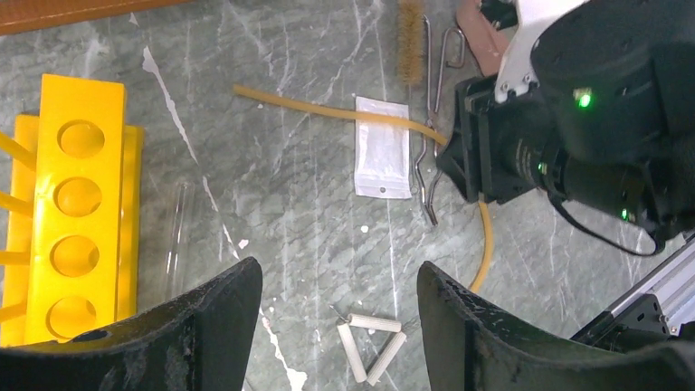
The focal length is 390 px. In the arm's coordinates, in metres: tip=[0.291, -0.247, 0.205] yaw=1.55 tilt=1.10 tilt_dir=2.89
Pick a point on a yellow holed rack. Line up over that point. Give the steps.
Yellow holed rack: pixel (71, 208)
Spot straight below the gripper: (251, 273)
Offset right in the image ≈ -0.113 m
Offset up in the image ≈ 0.031 m
Image right, in the arm's axes = (cos(yaw), sin(yaw)) = (cos(1.55), sin(1.55)) = (0.021, 1.000)
Image up, in the arm's axes = (-sin(yaw), cos(yaw)) = (-1.000, 0.021)
Move = offset right × image right + offset up × image up = -0.113 × (0.021, 1.000) + 0.031 × (-1.000, 0.021) = (-0.033, -0.112) m
New position = tip + move = (0.291, -0.247) + (-0.033, -0.112) = (0.258, -0.359) m
Length of the move = √((-0.033)² + (-0.112)²) = 0.117 m
Lined up to begin with (within 0.02 m)? 0.117 ≥ 0.02, so no
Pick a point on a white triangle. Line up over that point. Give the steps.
White triangle: pixel (370, 339)
Spot straight below the gripper: (251, 273)
Offset right in the image ≈ 0.111 m
Offset up in the image ≈ -0.059 m
Image right, in the arm's axes = (cos(yaw), sin(yaw)) = (cos(1.55), sin(1.55)) = (0.021, 1.000)
Image up, in the arm's axes = (-sin(yaw), cos(yaw)) = (-1.000, 0.021)
Move = offset right × image right + offset up × image up = 0.111 × (0.021, 1.000) + (-0.059) × (-1.000, 0.021) = (0.061, 0.110) m
New position = tip + move = (0.291, -0.247) + (0.061, 0.110) = (0.352, -0.137) m
Length of the move = √(0.061² + 0.110²) = 0.126 m
Lined up to begin with (within 0.02 m)? 0.126 ≥ 0.02, so no
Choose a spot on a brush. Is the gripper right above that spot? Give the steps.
Brush: pixel (411, 41)
Spot straight below the gripper: (251, 273)
Offset right in the image ≈ 0.141 m
Offset up in the image ≈ 0.235 m
Image right, in the arm's axes = (cos(yaw), sin(yaw)) = (cos(1.55), sin(1.55)) = (0.021, 1.000)
Image up, in the arm's axes = (-sin(yaw), cos(yaw)) = (-1.000, 0.021)
Move = offset right × image right + offset up × image up = 0.141 × (0.021, 1.000) + 0.235 × (-1.000, 0.021) = (-0.232, 0.146) m
New position = tip + move = (0.291, -0.247) + (-0.232, 0.146) = (0.059, -0.101) m
Length of the move = √((-0.232)² + 0.146²) = 0.274 m
Lined up (within 0.02 m)? 0.274 ≥ 0.02, so no
